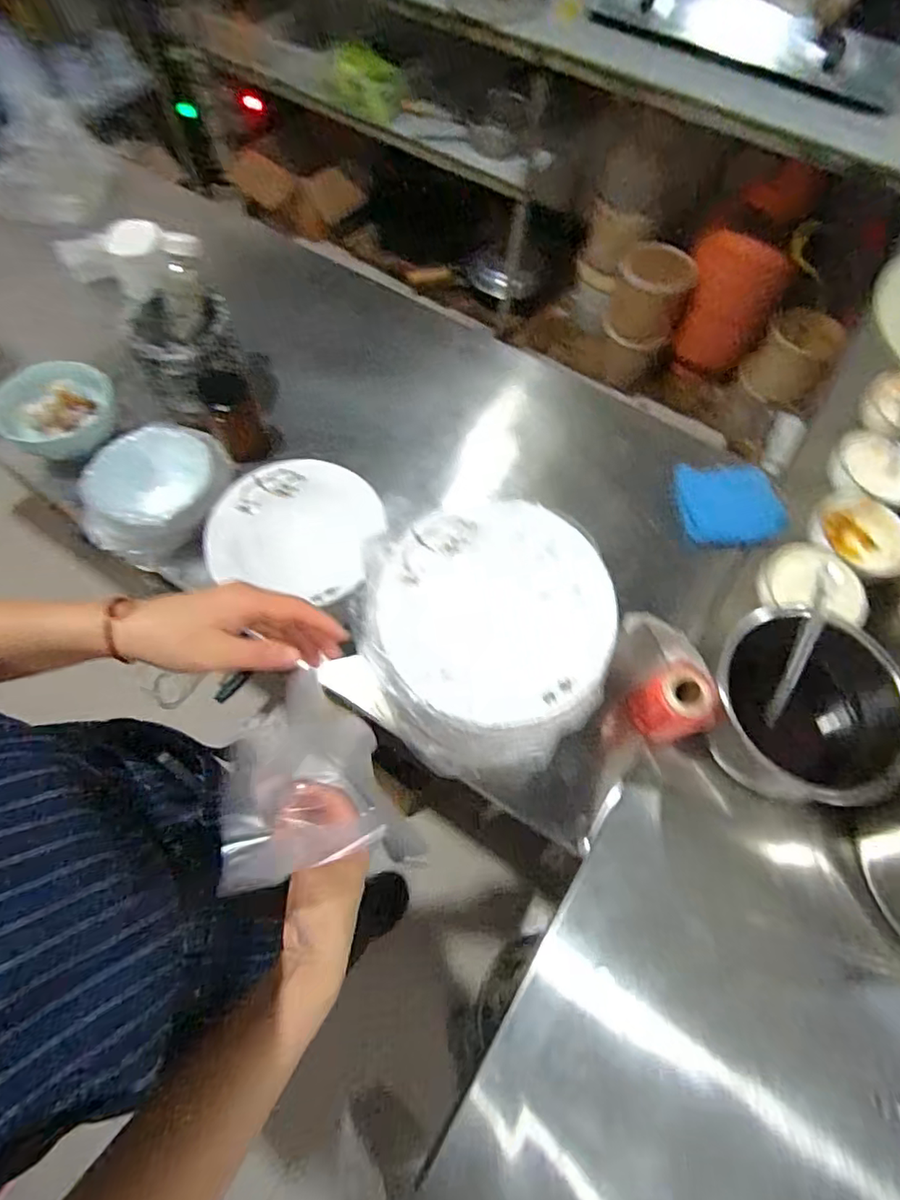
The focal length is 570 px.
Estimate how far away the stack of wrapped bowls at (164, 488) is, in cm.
71.1
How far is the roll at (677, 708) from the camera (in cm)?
61.8
